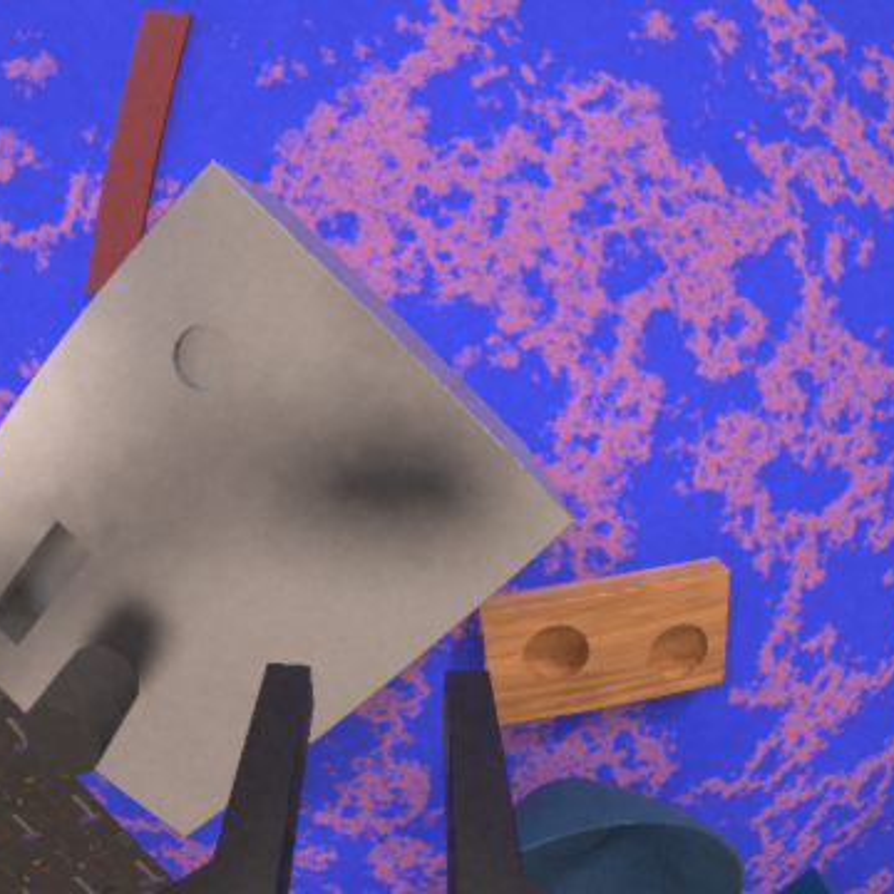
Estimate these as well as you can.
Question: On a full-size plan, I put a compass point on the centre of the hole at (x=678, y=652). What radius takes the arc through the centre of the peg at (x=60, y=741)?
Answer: 20 cm

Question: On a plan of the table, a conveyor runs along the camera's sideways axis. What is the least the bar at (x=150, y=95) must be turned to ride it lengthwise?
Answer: 77°

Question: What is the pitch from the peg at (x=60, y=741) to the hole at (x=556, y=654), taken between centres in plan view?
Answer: 15 cm

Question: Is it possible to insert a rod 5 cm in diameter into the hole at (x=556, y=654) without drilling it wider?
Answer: No

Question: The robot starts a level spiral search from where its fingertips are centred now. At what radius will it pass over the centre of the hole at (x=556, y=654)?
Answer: 9 cm

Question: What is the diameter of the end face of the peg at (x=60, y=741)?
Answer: 2 cm

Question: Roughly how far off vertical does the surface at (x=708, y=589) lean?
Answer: 89°

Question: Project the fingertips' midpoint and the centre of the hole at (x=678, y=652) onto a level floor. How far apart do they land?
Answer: 13 cm

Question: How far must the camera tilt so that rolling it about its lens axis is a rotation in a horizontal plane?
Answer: 15°

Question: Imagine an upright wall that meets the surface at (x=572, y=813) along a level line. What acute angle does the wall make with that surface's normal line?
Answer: 65°

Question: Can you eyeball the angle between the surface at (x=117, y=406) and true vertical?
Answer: 90°

